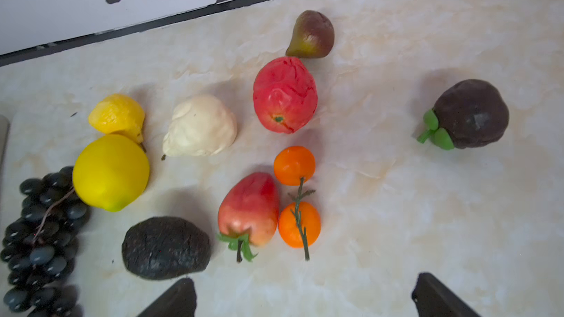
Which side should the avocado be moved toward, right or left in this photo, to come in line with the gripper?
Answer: right
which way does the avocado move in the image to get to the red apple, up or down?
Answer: up
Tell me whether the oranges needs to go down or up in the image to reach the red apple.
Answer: up
